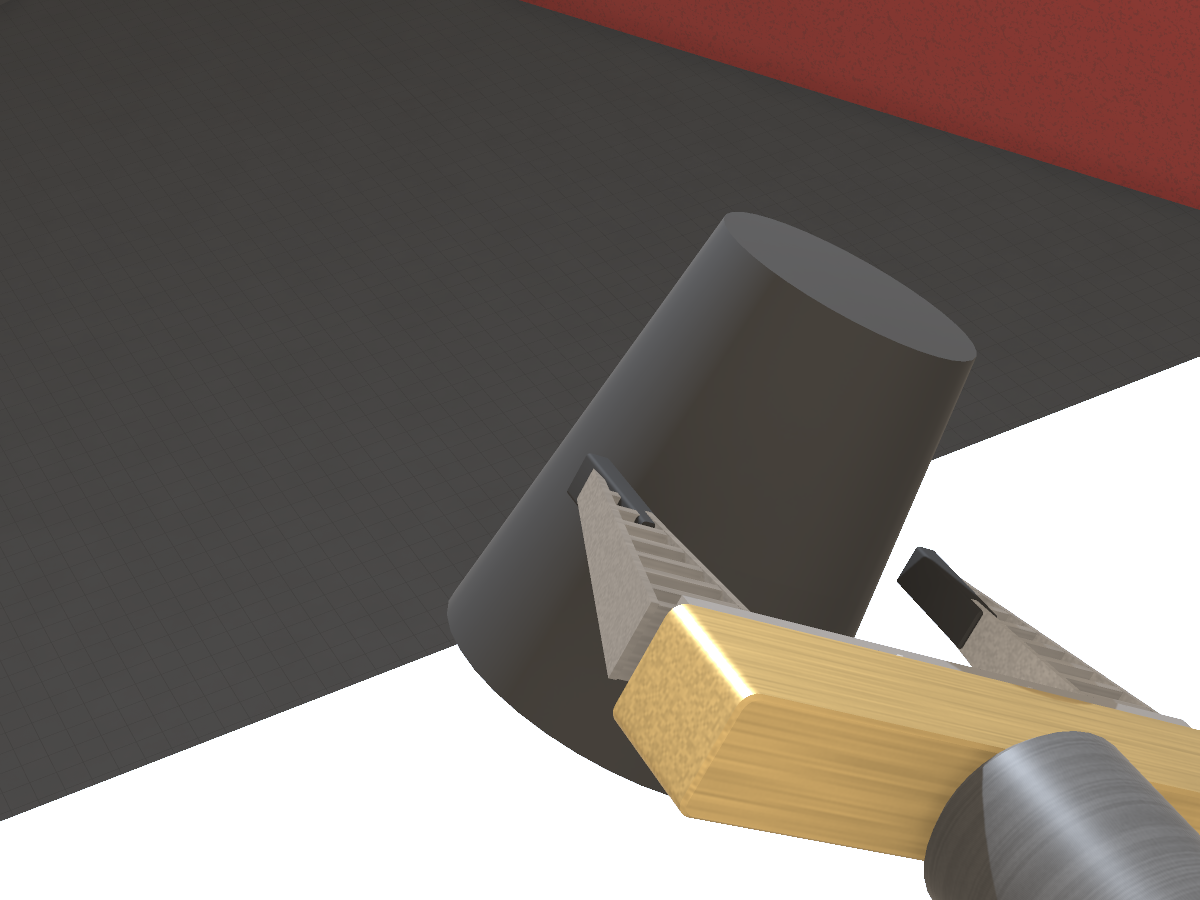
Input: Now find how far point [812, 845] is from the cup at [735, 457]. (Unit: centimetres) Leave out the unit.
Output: 36.9
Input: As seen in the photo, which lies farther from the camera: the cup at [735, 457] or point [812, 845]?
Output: point [812, 845]
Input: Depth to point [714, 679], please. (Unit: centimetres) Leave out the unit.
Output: 41.1
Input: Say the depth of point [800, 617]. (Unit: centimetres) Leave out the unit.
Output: 50.9
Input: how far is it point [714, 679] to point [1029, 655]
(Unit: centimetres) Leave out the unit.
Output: 12.5
